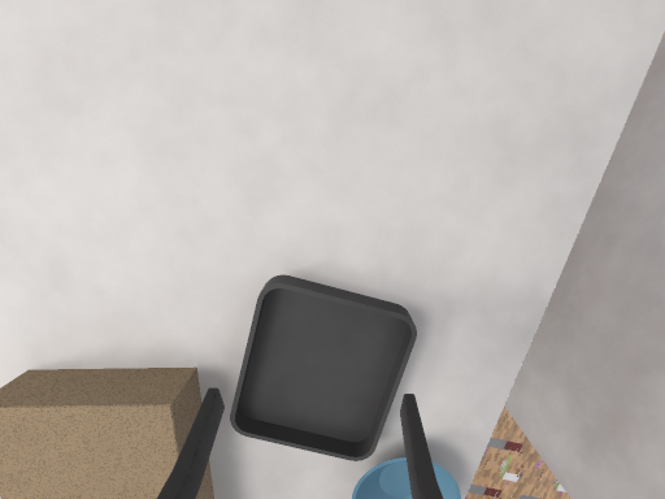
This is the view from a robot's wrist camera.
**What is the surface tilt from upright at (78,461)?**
90 degrees.

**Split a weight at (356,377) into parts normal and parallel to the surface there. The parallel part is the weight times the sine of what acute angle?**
0 degrees.

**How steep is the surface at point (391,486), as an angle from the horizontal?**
1 degree.

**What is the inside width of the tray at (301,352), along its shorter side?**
0.113 m.

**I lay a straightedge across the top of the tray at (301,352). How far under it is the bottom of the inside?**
0.015 m.

